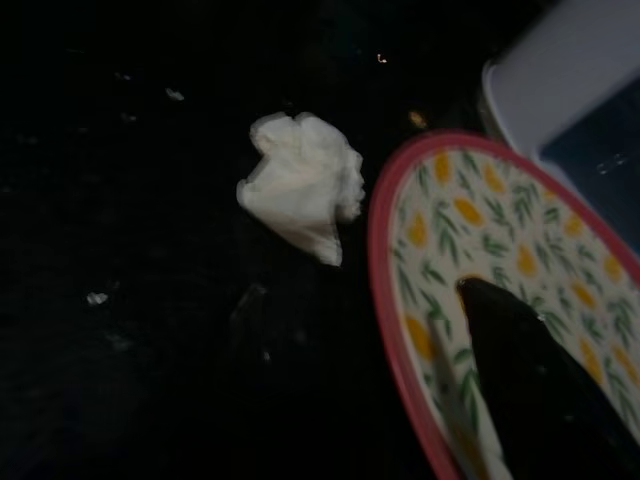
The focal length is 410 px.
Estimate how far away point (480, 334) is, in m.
0.09
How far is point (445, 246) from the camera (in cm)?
17.8
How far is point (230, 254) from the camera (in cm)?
13.6
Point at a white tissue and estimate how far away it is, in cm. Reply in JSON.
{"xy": [305, 182], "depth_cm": 14.9}
